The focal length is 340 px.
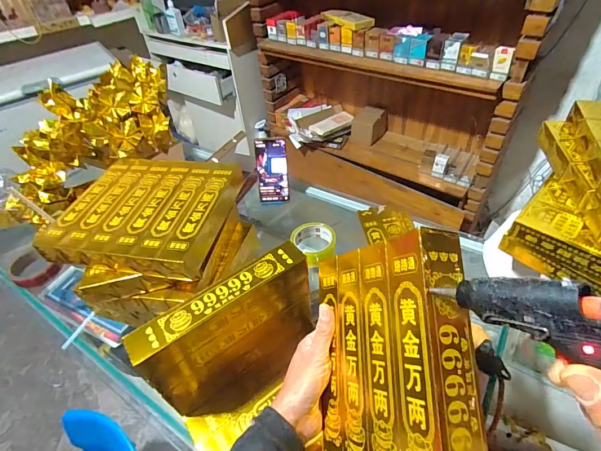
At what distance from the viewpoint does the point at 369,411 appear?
299mm

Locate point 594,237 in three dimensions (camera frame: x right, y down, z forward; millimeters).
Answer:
(376, 15, 441)

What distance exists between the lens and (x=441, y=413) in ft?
0.765

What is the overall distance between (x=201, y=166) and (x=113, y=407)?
1.206 m

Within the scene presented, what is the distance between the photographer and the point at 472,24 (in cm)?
129.9

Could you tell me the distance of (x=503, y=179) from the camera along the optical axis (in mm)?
1635

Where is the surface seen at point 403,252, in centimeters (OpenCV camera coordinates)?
(8.3, 2.2, 28.0)

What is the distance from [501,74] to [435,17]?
17.31 inches

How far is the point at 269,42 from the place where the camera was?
1562 millimetres

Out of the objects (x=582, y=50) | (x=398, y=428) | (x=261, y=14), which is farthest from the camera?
(x=261, y=14)

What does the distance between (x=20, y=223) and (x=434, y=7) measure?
1.573 m

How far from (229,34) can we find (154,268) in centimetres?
136.0

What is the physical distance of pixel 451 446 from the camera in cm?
23.0

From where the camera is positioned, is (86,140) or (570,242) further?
(86,140)

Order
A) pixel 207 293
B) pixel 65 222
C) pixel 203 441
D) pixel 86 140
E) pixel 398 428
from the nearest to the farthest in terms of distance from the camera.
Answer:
pixel 398 428 → pixel 207 293 → pixel 203 441 → pixel 65 222 → pixel 86 140

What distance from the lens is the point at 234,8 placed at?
149.0 cm

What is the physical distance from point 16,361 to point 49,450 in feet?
1.513

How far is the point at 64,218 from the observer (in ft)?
1.749

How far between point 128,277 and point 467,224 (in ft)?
4.711

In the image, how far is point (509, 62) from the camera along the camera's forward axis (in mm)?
1098

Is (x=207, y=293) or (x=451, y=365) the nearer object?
(x=451, y=365)

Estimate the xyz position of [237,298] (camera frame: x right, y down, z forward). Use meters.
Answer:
(-0.077, 0.089, 0.421)

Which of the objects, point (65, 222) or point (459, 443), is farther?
point (65, 222)
